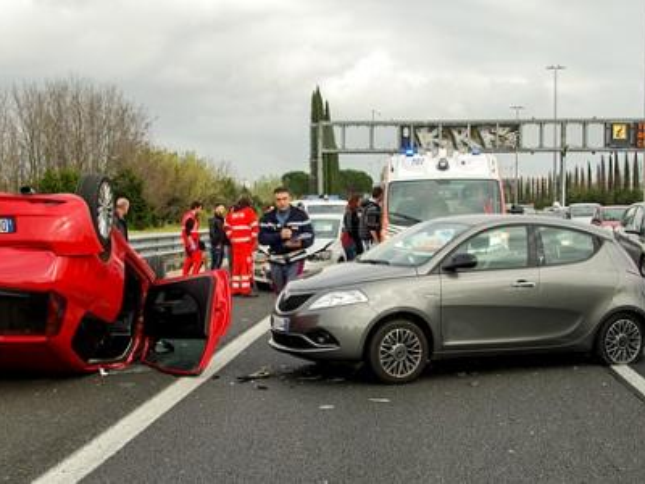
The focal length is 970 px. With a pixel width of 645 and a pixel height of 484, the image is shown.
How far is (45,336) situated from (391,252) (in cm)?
320

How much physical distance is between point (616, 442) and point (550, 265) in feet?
9.51

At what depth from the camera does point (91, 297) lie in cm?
761

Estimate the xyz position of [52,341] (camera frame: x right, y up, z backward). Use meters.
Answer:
(-2.07, -0.76, -7.41)

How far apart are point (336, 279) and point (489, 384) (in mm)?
1541

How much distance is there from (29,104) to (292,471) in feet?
137

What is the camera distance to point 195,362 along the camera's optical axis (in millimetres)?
9148

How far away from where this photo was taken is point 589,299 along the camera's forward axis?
28.5 ft

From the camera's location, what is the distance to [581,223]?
908cm

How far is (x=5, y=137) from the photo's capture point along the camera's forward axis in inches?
1729

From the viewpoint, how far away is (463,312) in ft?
26.8

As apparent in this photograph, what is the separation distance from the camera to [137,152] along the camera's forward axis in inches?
1795

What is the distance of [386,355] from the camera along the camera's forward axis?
26.1 feet

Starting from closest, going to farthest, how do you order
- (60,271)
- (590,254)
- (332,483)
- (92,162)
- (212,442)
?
1. (332,483)
2. (212,442)
3. (60,271)
4. (590,254)
5. (92,162)

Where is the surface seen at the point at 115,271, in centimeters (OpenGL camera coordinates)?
(-171, -25, -798)

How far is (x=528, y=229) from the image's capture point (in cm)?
869

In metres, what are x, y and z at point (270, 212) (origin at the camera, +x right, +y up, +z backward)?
(-0.69, 0.39, -12.70)

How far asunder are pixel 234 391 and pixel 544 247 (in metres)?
3.07

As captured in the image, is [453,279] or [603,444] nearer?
[603,444]

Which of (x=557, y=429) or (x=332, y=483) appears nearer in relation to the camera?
(x=332, y=483)

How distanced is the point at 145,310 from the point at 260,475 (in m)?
4.01

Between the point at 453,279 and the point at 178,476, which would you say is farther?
the point at 453,279

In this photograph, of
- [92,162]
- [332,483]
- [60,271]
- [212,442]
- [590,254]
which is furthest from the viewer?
[92,162]
